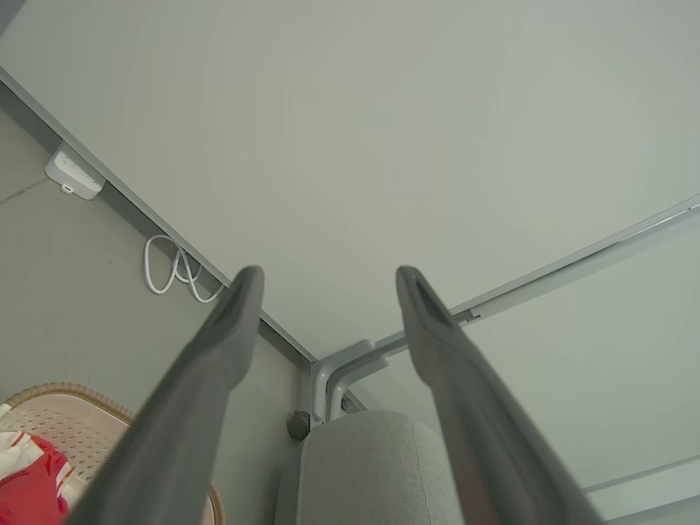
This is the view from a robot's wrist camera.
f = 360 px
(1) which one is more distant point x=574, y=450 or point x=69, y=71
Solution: point x=574, y=450
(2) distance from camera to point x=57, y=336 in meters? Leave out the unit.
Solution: 0.519
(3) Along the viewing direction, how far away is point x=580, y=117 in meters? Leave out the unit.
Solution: 0.620
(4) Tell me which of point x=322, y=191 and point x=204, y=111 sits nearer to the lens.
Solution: point x=204, y=111
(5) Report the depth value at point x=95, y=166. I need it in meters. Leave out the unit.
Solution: 0.641
